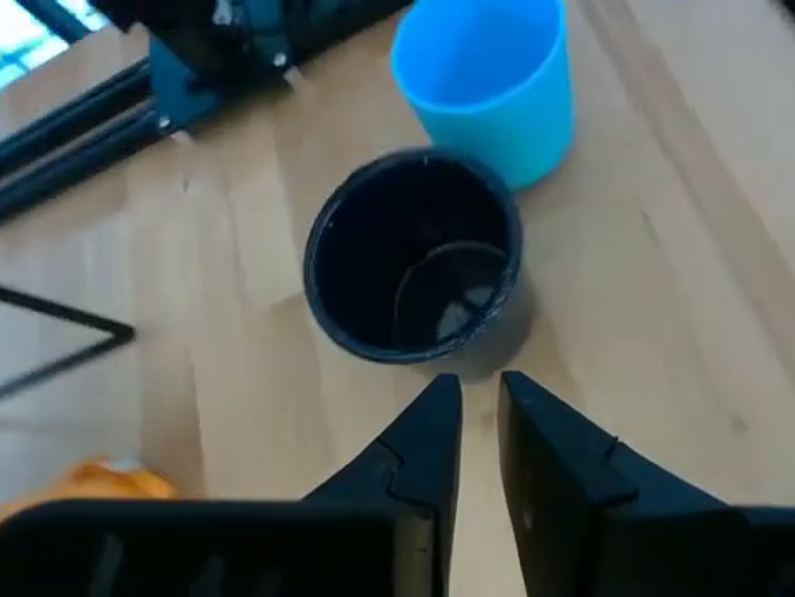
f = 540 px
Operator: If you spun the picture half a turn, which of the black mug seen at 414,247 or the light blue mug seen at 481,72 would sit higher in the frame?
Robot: the black mug
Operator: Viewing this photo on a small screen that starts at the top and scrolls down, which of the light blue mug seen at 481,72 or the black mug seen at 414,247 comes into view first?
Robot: the light blue mug
